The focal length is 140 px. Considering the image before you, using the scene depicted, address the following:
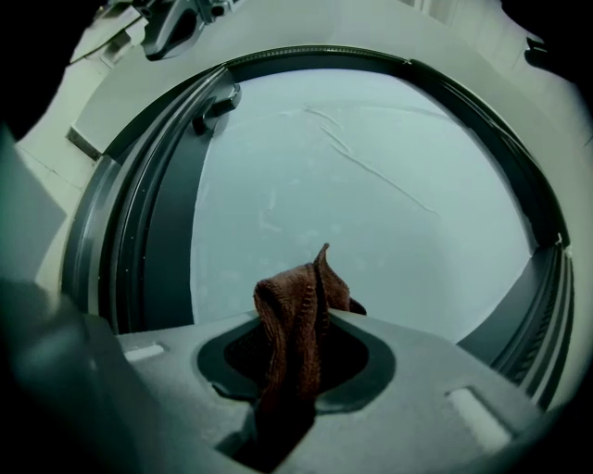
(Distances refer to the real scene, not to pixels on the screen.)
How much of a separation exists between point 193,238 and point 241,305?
98 millimetres

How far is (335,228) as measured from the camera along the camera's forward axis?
0.135 meters

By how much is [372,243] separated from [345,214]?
0.128 feet

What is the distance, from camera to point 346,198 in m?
0.143

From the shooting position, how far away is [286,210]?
0.145 meters

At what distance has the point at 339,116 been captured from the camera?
0.195 meters

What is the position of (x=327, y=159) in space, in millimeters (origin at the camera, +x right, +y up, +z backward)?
(38, 96, -162)

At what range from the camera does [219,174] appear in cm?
17.2

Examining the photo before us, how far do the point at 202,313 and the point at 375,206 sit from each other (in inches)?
8.53

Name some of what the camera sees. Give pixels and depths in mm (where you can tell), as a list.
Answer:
- cloth [298,311]: 84 mm
- pale glass [371,212]

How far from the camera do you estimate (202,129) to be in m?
0.158

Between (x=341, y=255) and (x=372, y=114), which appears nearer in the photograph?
(x=341, y=255)

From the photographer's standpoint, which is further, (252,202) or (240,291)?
(252,202)

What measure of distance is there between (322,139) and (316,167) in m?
0.057

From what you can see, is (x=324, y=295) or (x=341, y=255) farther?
(x=341, y=255)

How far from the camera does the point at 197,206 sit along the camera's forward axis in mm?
158

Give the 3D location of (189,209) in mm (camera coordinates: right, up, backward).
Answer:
(-131, 32, -144)

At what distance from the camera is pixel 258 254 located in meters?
0.134
